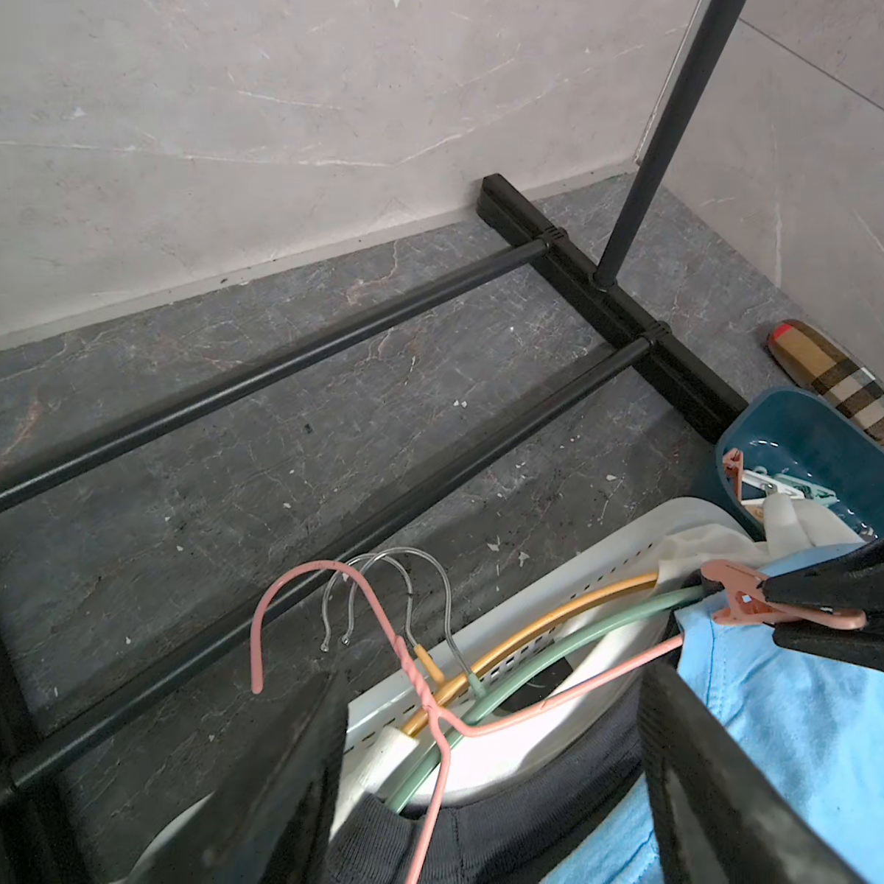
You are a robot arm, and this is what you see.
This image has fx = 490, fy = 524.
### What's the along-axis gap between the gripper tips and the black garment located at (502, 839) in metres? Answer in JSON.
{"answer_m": 0.048}

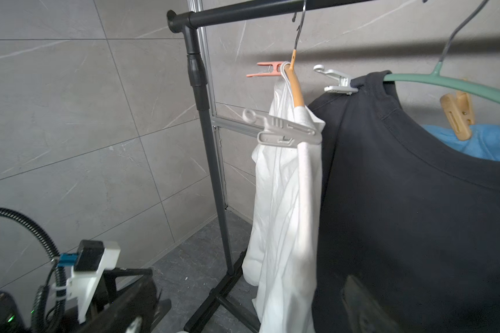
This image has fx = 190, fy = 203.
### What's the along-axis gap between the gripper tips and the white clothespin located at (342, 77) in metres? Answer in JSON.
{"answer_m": 0.230}

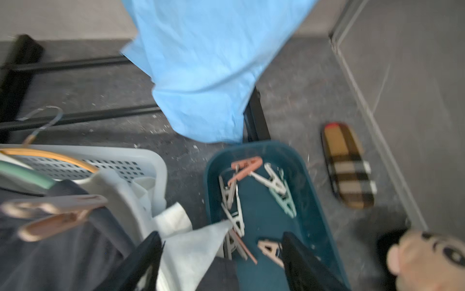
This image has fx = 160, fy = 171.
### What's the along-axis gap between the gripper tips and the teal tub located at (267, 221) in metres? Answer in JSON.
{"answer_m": 0.136}

